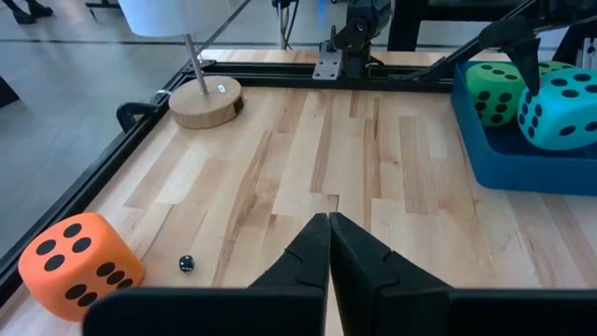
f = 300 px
To find the black die located at (x=185, y=262) in the image after spotting the turquoise die located at (x=556, y=113), should I look right or left?
=> left
If something is placed just right of the turquoise die located at (x=556, y=113) in the picture, is it on the side of the turquoise die located at (x=556, y=113) that faces the black die located at (x=185, y=262)?
=> no
